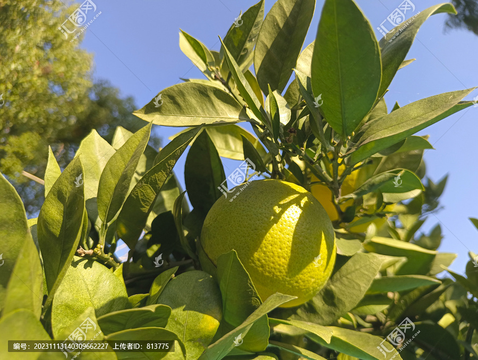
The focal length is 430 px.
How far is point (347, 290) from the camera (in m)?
0.286
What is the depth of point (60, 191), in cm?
22.8
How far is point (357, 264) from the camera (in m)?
0.293
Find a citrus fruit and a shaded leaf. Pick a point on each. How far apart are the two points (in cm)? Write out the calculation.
Citrus fruit: at (274, 237), depth ~ 25.2 cm
Shaded leaf: at (61, 224), depth ~ 22.9 cm
Gap in the image plane ~ 11.7 cm
Depth gap = 25.2 - 22.9 = 2.3 cm
Straight-line distance = sqrt(gap in the image plane**2 + depth gap**2) = sqrt(11.7**2 + 2.3**2) = 11.9 cm
